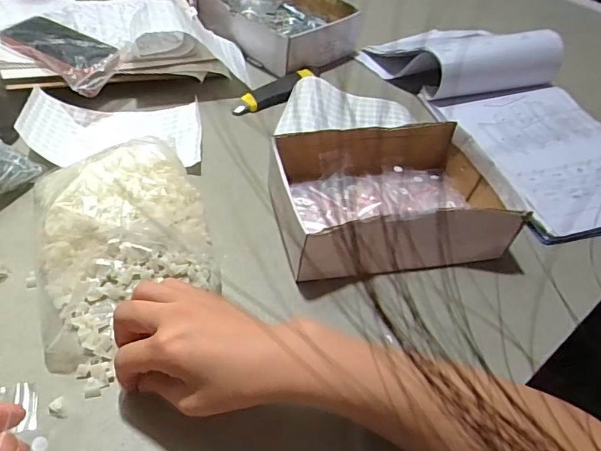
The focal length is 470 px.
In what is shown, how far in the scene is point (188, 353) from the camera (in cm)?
30.7

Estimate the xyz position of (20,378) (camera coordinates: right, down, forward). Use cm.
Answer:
(-22.6, 12.3, 36.0)

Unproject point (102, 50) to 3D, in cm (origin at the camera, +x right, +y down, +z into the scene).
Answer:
(-26.4, -23.2, 60.9)

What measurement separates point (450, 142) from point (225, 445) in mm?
417

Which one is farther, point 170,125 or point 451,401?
point 170,125

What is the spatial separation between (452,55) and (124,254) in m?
0.527

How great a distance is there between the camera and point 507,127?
669mm

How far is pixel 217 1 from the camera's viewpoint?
2.533 ft

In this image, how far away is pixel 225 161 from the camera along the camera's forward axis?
0.592 metres

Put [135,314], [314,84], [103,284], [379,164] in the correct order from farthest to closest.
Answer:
[314,84], [379,164], [103,284], [135,314]

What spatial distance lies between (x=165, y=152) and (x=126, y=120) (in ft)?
0.523

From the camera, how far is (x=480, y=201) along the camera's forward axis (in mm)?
543

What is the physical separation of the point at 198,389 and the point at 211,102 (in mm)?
440

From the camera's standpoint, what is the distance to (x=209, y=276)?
1.466 ft

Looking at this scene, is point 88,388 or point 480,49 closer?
point 88,388

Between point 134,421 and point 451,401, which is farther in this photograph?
point 451,401

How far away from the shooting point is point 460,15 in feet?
3.579

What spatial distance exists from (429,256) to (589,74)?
78.0cm

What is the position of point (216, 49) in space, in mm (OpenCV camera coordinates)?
(-128, -265, 708)

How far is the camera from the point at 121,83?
630 mm

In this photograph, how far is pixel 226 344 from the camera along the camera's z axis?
320mm

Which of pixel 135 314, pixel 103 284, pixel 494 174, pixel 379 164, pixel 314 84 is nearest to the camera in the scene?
pixel 135 314

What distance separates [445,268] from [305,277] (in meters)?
0.151
